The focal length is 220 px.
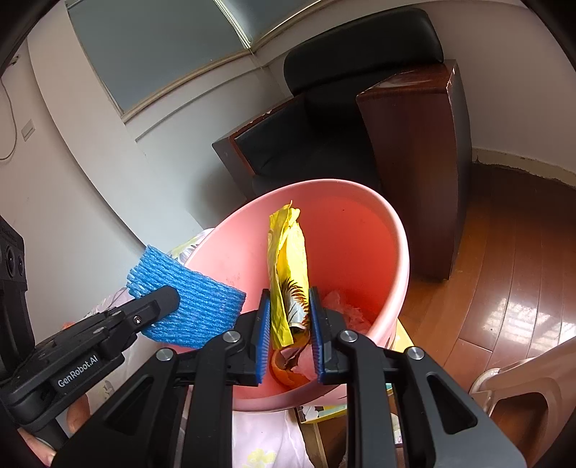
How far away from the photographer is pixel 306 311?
104 millimetres

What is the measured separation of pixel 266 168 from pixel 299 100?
390 mm

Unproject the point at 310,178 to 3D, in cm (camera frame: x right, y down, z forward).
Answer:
(6.3, -17.4, 63.5)

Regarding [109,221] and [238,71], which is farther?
[238,71]

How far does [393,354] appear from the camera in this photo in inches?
2.78

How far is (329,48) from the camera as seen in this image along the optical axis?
2.329 ft

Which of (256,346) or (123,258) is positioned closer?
(256,346)

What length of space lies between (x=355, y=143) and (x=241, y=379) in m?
0.759

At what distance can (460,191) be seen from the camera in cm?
36.7

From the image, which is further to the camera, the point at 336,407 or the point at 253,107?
the point at 253,107

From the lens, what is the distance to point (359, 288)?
0.282 metres

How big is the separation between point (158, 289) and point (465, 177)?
632mm

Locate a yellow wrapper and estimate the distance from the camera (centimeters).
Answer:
(288, 252), 12.2 centimeters

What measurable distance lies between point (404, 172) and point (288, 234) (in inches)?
14.72

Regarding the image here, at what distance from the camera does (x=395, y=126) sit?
1.083ft

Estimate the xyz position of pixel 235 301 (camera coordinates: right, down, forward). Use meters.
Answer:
(-0.040, 0.049, 0.162)

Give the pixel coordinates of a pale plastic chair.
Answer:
(539, 380)

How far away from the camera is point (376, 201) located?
16.3cm

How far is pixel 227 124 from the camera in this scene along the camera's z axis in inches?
47.72
